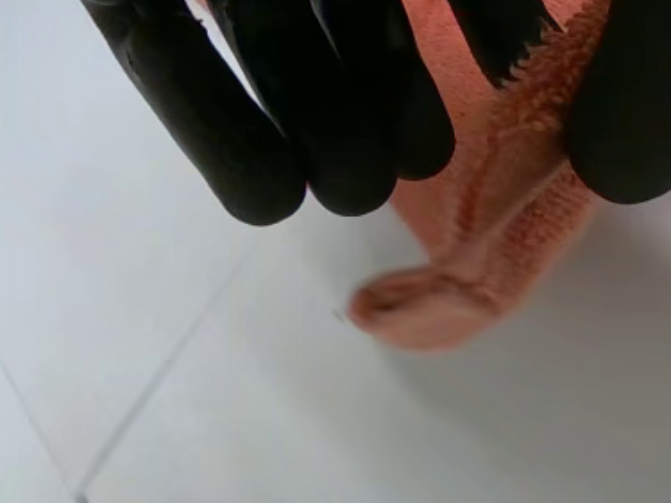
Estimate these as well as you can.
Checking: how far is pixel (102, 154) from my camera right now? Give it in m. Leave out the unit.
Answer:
0.345
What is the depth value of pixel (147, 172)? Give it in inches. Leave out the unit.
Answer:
12.6
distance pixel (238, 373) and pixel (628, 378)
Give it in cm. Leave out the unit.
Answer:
14.4
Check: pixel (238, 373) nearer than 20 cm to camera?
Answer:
No
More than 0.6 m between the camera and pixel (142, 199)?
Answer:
No
